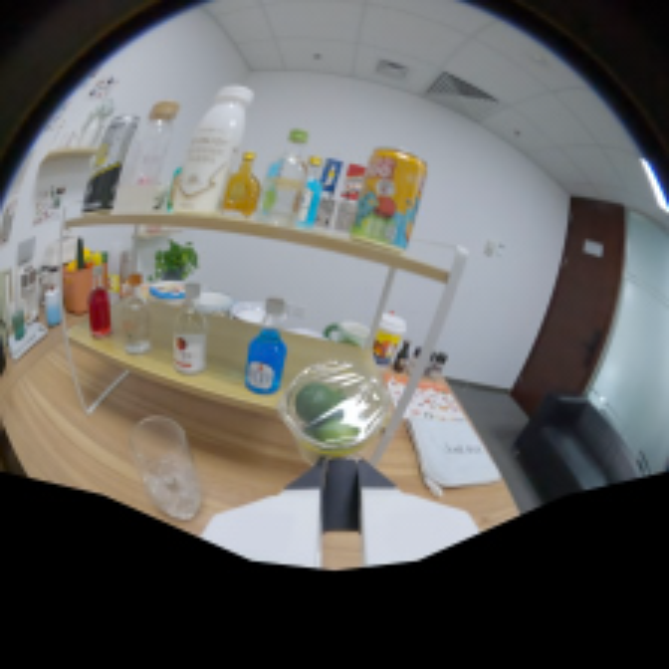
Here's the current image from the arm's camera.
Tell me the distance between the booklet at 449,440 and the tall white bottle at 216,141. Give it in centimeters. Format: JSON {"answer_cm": 60.4}
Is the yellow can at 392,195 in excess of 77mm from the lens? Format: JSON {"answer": true}
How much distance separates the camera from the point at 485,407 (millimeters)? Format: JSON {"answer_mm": 2160}
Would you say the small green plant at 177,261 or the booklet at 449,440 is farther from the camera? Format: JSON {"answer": "small green plant"}
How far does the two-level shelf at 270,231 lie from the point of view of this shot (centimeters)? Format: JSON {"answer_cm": 18.5}
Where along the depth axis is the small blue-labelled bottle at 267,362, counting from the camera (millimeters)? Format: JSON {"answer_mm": 248}
